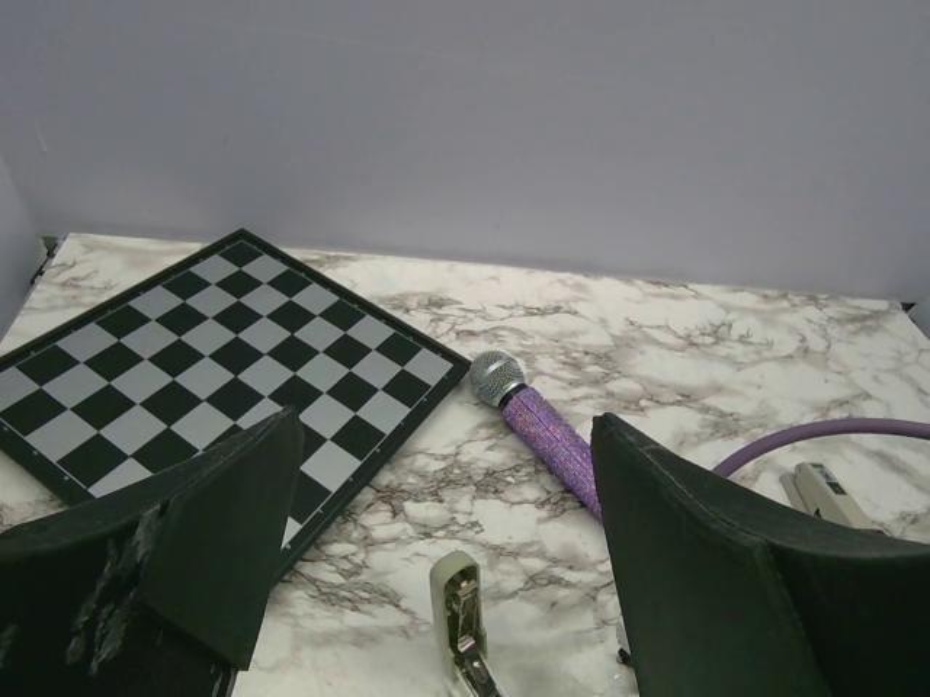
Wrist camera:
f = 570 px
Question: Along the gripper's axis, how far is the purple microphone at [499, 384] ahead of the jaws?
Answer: around 24.1 centimetres

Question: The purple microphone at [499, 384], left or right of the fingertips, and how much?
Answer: 3.5 centimetres to the right

